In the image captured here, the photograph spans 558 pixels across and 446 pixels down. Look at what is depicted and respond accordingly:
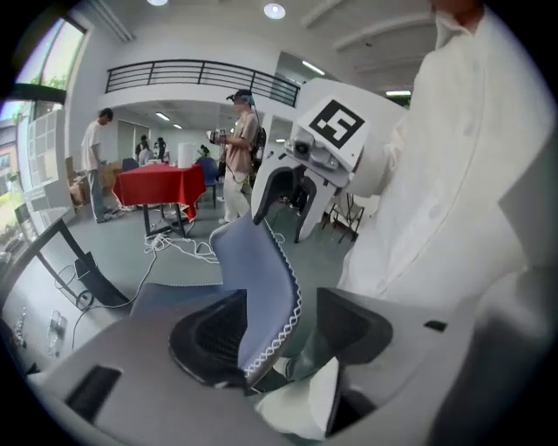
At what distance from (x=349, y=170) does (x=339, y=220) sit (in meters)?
2.49

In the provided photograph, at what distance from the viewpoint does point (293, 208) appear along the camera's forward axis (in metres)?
2.77

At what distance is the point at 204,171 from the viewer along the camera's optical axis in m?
2.03

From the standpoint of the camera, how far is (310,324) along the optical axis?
2.748 feet

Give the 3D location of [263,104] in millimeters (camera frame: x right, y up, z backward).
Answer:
(-509, 3541, -3124)

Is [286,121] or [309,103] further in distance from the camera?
[286,121]

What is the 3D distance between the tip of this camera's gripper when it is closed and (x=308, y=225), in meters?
0.08

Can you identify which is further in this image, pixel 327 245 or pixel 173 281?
pixel 327 245

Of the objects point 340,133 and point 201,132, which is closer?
point 340,133

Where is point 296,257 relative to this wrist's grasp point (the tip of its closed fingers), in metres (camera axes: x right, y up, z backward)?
(0.166, -0.339, -1.359)

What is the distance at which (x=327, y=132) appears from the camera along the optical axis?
0.447ft

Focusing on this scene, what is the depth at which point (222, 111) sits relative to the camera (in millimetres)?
3255

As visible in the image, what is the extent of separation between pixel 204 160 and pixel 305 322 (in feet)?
9.05

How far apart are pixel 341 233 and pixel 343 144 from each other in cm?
229.4

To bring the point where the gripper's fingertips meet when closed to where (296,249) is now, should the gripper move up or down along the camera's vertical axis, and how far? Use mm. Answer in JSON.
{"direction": "down", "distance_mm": 271}

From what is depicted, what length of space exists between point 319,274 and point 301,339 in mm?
676

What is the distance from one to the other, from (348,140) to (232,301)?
0.632 feet

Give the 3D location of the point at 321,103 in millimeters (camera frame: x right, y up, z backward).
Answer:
(52, 156, -131)

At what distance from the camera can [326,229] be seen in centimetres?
223.0

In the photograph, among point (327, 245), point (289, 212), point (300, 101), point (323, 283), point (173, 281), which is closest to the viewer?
point (173, 281)

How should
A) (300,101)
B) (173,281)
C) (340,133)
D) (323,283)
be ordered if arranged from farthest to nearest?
1. (300,101)
2. (323,283)
3. (173,281)
4. (340,133)

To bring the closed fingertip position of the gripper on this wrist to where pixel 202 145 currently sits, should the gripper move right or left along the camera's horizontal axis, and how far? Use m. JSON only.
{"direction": "left", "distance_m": 3.115}

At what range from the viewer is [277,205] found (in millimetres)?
2757

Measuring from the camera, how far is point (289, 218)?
2.33 metres

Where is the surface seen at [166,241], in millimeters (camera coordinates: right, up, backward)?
(-1254, -205, -1178)

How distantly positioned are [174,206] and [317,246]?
177.8cm

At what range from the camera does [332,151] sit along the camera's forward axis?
5.63 inches
